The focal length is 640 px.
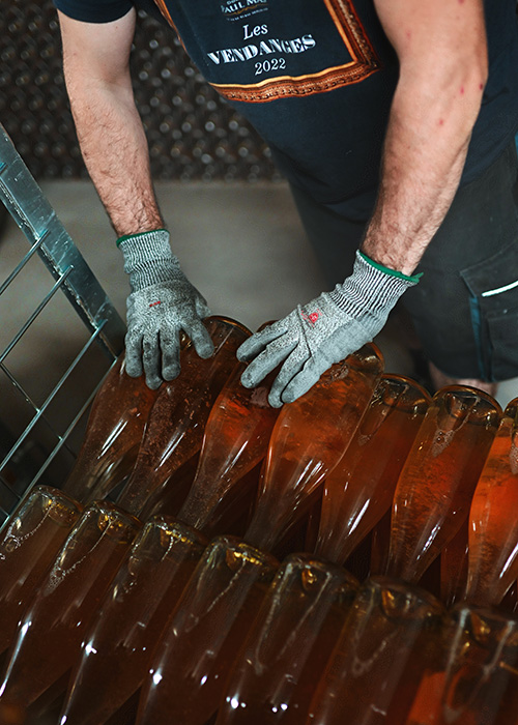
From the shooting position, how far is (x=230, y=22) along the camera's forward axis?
85 cm

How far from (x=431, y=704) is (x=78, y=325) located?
4.63 feet

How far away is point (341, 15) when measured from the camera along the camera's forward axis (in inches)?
31.6

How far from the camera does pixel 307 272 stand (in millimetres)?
1818

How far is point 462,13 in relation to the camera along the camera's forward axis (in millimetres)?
661

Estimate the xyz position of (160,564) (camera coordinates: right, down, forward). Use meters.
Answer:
(-0.07, 0.14, 0.46)

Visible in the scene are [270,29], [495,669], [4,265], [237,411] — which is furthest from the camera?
[4,265]

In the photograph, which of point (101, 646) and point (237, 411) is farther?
point (237, 411)

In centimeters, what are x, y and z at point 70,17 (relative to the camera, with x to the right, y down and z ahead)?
(-29, -54, 101)

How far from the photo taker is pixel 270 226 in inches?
78.0

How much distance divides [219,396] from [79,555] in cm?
18

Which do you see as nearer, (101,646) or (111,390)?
(101,646)

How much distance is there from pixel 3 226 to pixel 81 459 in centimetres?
177

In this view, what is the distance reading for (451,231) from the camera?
1.12m

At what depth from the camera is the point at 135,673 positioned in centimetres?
44

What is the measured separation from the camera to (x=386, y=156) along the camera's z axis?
0.80 meters

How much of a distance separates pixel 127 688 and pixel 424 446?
0.93 feet

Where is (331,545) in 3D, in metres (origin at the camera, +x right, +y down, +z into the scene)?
(0.06, 0.15, 0.53)

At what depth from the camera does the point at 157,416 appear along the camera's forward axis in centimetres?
61

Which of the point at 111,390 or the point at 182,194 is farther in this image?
the point at 182,194

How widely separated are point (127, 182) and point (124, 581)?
76 cm

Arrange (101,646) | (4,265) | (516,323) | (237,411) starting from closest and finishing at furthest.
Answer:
(101,646) < (237,411) < (516,323) < (4,265)

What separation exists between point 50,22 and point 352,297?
1.52 metres
